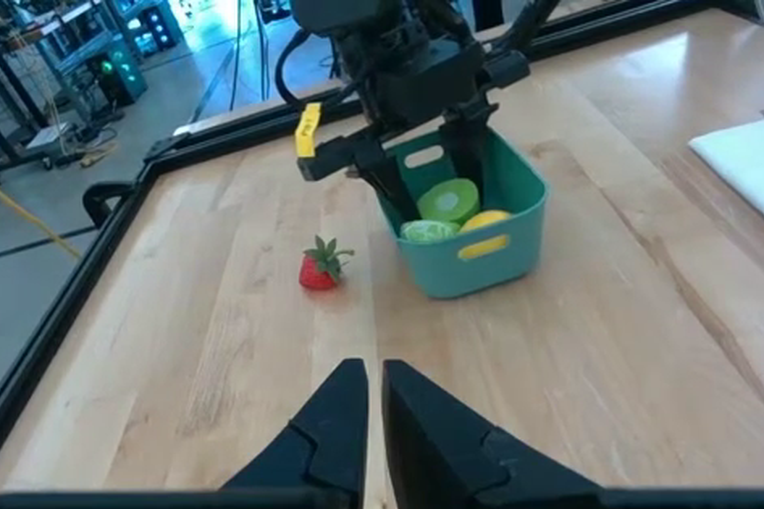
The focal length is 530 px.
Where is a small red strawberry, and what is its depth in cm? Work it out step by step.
Position in the image: (322, 267)
Opposite edges: (310, 288), (335, 239)
Apparent size = √((335 − 310)² + (288 − 239)²) = 55 px
Real size ≈ 4.3 cm
Distance = focal length × real size / apparent size = 530 × 4.3 / 55 = 41.4 cm
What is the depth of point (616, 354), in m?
0.29
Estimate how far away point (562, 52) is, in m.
0.62
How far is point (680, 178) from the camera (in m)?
0.39
